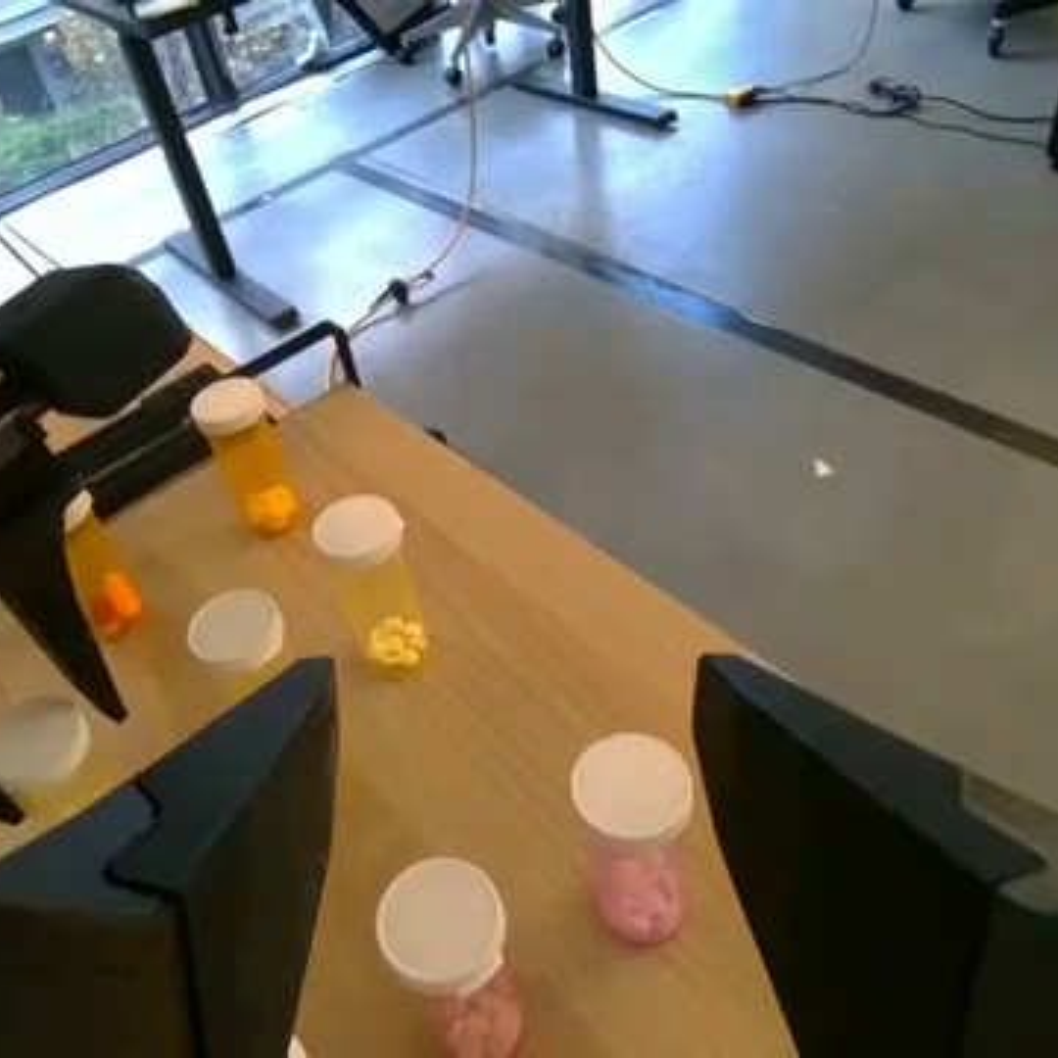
Q: Which horizontal direction does the white cap at <439, 909> take toward the yellow medicine bottle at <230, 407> in this image, right or left?
A: left
Q: For moving the white cap at <439, 909> to the yellow medicine bottle, state the direction in the image: up or down.
A: up
Q: Does the white cap at <439, 909> exceed the width that fits between gripper fingers opened to 0.4 inches?
A: yep
Q: Would carrying the white cap at <439, 909> to the yellow medicine bottle move it farther from the camera or closer to the camera?
A: farther
